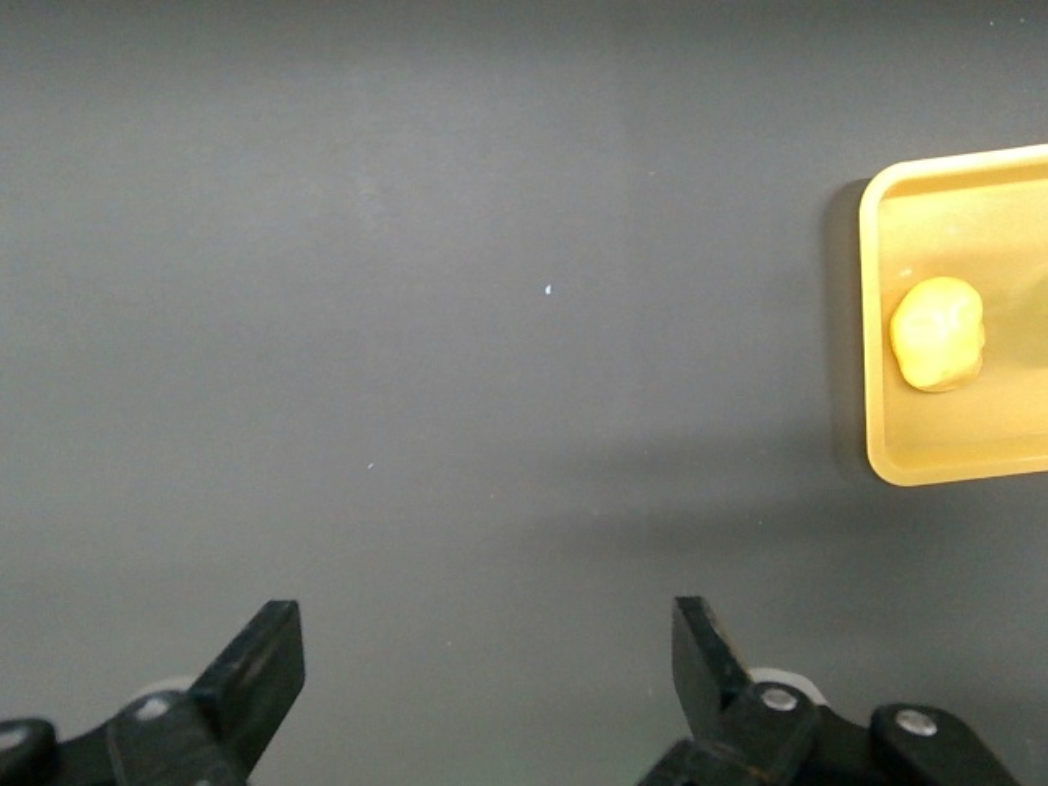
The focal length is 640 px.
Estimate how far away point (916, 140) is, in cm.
50.9
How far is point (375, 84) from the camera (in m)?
0.50
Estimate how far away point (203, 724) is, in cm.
10.1
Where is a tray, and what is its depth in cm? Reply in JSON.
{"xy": [950, 472], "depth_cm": 52.4}
